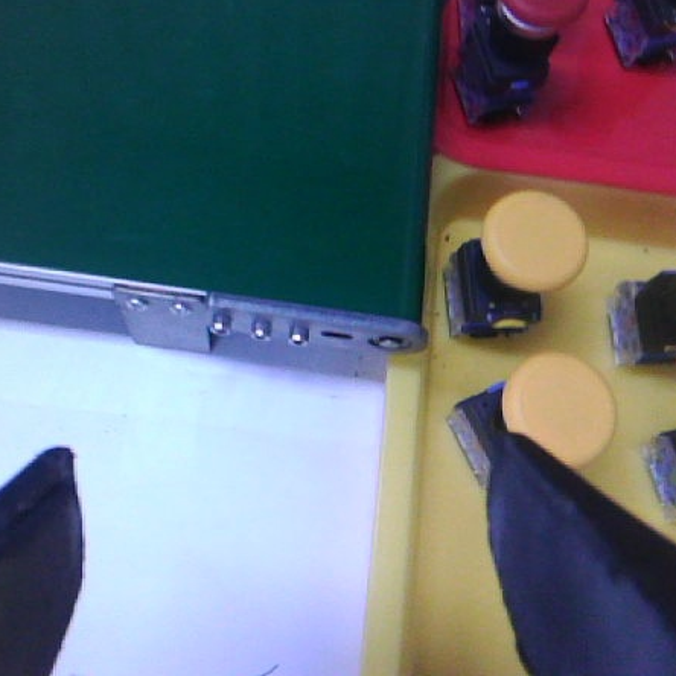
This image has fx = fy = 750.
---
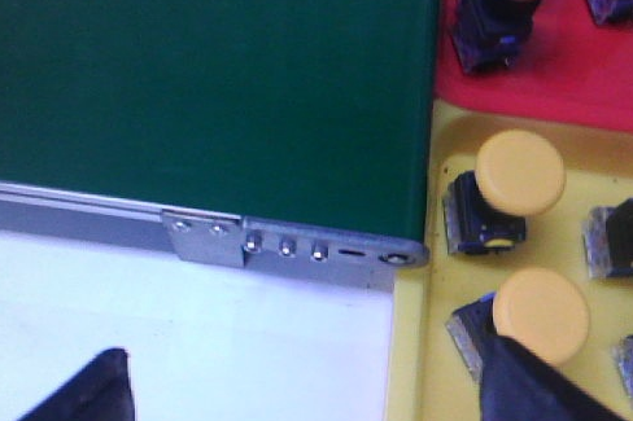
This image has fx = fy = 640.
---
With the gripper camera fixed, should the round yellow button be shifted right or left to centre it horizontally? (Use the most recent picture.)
left
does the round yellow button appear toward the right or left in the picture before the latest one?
right
